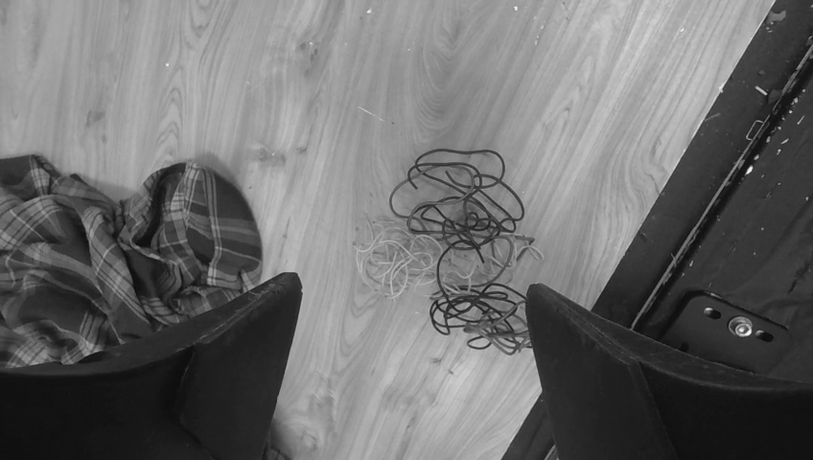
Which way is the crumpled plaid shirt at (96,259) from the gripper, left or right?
Left.
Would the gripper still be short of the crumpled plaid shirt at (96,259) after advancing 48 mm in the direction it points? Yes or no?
Yes.
